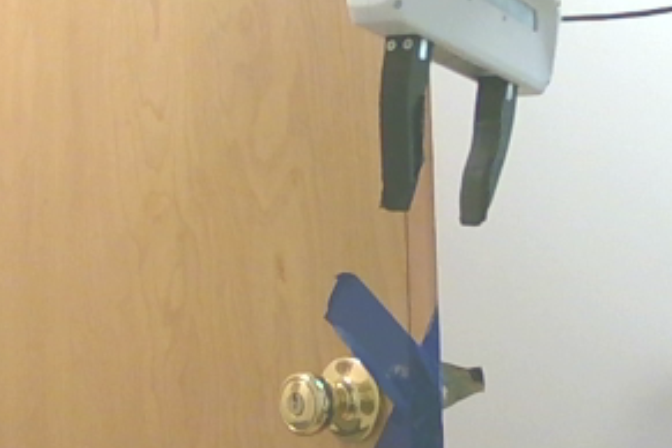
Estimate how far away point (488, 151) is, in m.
0.604
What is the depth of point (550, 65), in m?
0.638
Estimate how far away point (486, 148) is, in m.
0.605
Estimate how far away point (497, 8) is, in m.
0.586
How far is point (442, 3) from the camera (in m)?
0.539
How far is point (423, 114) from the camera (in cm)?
54.2
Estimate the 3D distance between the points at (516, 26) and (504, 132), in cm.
7.1
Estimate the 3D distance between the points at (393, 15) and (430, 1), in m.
0.031
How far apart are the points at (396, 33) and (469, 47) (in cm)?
5.7
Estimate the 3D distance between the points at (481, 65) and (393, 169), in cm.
12.7
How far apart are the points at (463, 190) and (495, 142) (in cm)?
3.9
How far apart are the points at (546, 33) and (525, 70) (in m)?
0.039
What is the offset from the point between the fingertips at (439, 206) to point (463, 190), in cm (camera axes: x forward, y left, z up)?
3.6, -2.3, 1.1
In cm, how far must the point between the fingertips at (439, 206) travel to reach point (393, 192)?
4.8
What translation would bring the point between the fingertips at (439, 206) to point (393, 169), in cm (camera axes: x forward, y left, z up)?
-3.3, 3.4, 2.2
